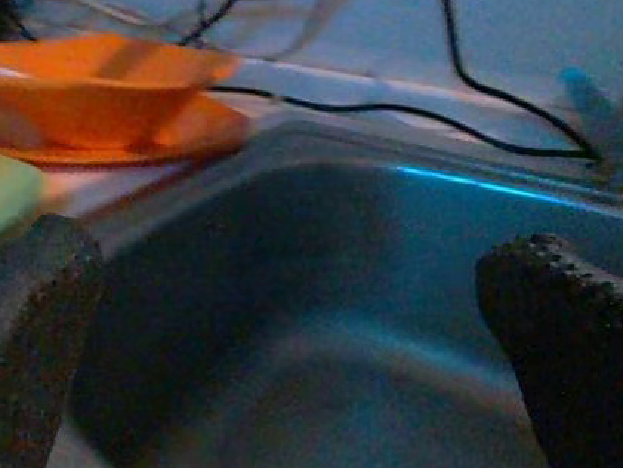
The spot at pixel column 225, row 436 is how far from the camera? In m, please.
Around 0.414 m.
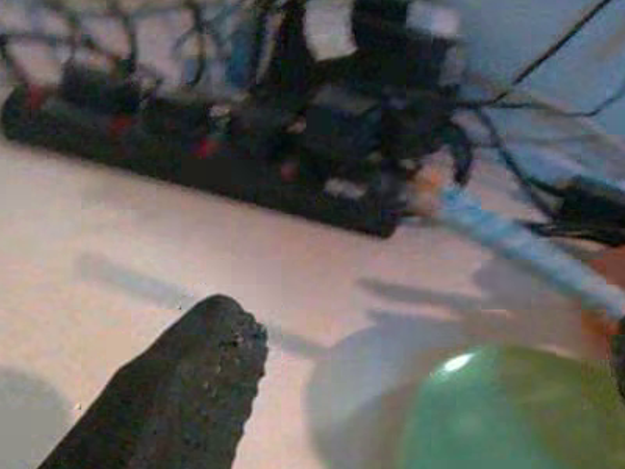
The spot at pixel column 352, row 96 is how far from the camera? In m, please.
Around 0.417 m.
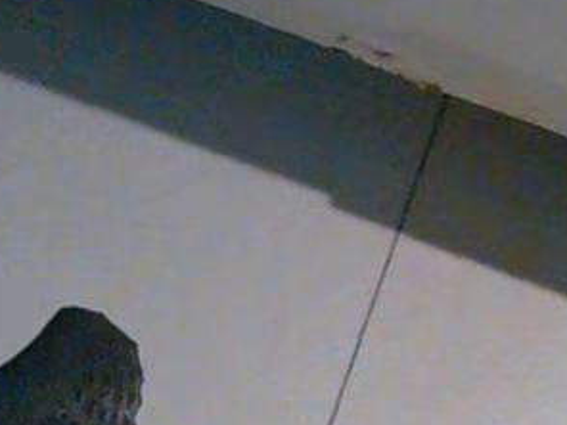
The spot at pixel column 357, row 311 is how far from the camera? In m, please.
Around 0.645 m.
